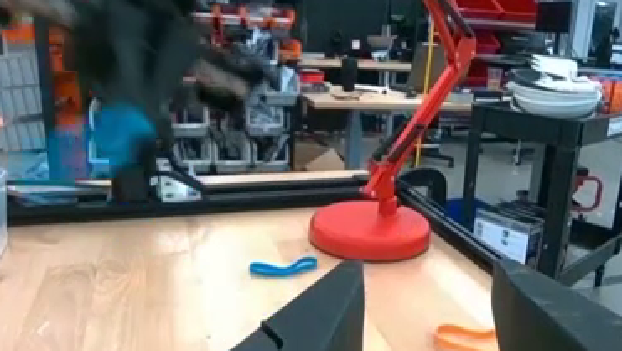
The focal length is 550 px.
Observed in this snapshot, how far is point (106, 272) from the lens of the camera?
0.565 metres

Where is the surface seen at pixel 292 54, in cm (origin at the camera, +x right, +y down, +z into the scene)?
(-6.8, -49.7, 227.5)

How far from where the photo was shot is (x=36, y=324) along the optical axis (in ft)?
1.542

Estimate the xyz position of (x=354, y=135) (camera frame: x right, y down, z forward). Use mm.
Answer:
(220, -195, 2651)

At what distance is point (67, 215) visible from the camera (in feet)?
2.281

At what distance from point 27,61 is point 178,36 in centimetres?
248.1

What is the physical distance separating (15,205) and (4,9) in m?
0.423

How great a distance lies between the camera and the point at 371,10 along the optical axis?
4.856 metres

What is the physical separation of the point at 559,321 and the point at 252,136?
90.02 inches

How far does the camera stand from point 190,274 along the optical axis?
0.566 metres

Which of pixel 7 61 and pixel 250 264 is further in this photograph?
pixel 7 61

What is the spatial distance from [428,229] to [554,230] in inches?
56.66

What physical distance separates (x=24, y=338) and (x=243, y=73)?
0.274 metres

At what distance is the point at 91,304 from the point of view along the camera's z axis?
0.504m

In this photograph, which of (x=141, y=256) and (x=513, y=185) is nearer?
(x=141, y=256)

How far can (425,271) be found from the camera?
1.882ft

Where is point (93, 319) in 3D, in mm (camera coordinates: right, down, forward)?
(-182, 122, 479)

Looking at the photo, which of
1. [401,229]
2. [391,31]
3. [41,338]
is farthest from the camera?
[391,31]

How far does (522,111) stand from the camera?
6.194 feet

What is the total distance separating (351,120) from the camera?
2.604 metres

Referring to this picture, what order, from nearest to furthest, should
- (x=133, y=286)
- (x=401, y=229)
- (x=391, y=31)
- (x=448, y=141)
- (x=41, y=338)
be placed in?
(x=41, y=338), (x=133, y=286), (x=401, y=229), (x=448, y=141), (x=391, y=31)

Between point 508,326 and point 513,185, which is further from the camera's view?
point 513,185

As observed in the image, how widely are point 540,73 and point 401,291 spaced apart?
1.761m
